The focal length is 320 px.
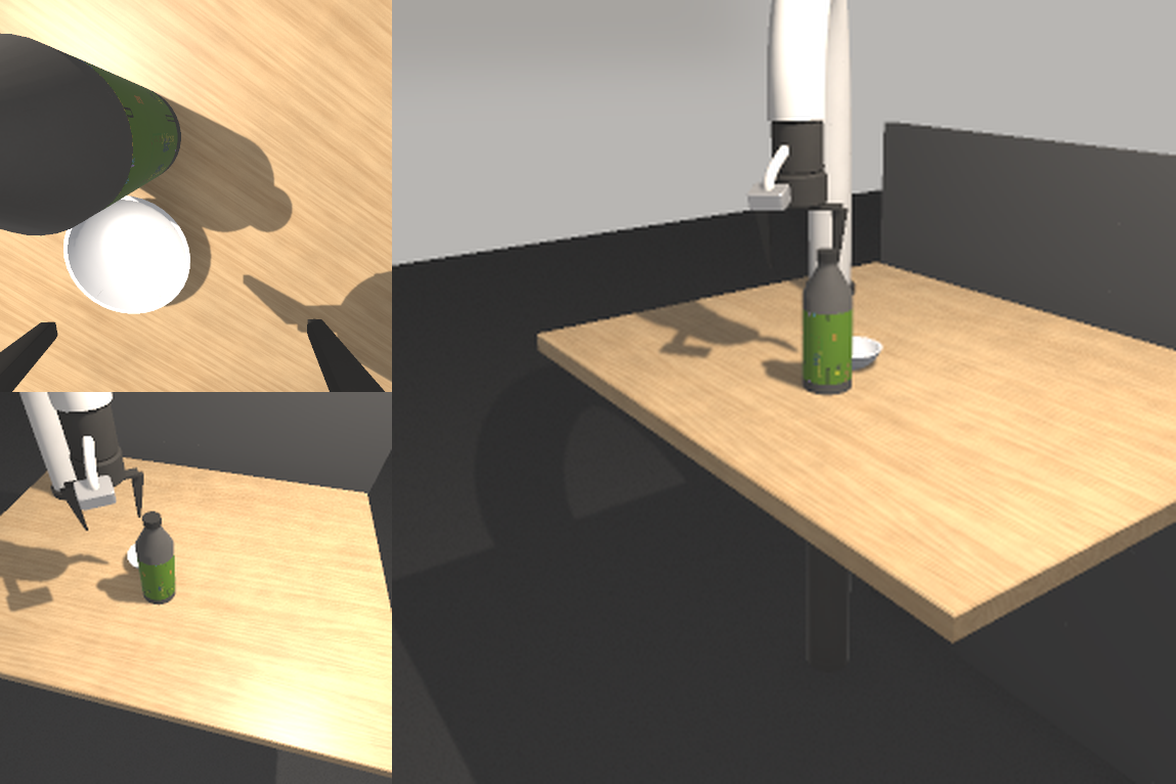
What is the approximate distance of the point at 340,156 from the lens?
0.226 metres

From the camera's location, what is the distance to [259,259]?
250 millimetres

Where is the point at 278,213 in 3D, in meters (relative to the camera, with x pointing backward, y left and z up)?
(-0.240, -0.065, -0.014)

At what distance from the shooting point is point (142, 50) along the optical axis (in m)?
0.230

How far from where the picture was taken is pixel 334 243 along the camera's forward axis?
23.9 cm

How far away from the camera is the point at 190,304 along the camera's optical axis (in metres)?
0.266

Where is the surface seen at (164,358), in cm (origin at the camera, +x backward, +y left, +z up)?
(-28.1, 2.8, -14.9)

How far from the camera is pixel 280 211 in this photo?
0.240 meters

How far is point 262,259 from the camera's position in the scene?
0.250m

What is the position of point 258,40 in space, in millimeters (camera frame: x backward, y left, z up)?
(-219, -43, 103)

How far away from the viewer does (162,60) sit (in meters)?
0.230

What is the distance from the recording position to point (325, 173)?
0.753 feet
